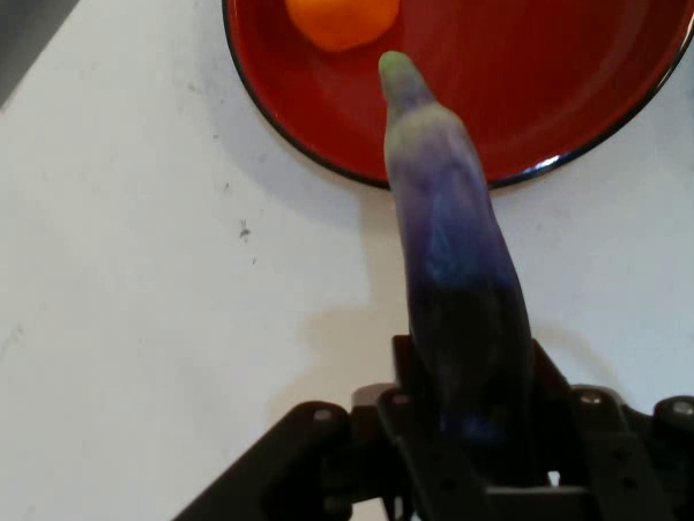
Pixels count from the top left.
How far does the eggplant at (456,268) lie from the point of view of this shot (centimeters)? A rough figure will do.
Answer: It's about 15 centimeters away.
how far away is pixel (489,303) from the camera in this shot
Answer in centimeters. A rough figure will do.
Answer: That's 15 centimeters.
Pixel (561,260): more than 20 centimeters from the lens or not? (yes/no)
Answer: Yes.
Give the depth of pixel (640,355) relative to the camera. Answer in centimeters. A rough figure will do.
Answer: Its depth is about 34 centimeters.
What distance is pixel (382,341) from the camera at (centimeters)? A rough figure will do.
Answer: Approximately 37 centimeters.
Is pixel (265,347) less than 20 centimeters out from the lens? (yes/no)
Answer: No.
